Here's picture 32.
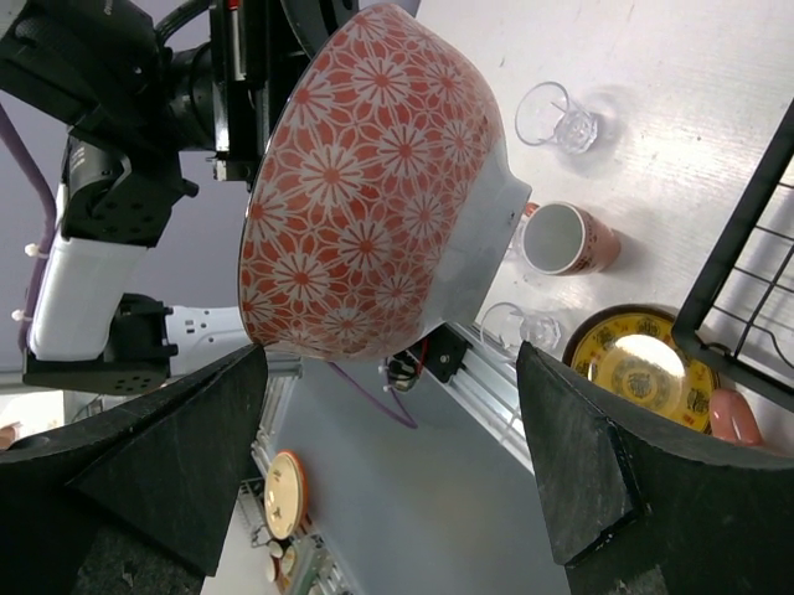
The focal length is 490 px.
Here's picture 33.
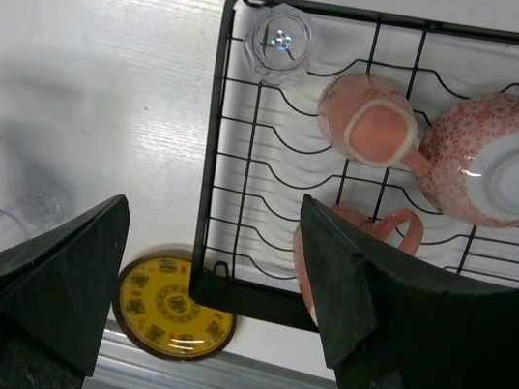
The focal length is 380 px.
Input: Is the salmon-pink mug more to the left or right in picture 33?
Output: Right.
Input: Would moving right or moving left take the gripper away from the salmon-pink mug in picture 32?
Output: Left.
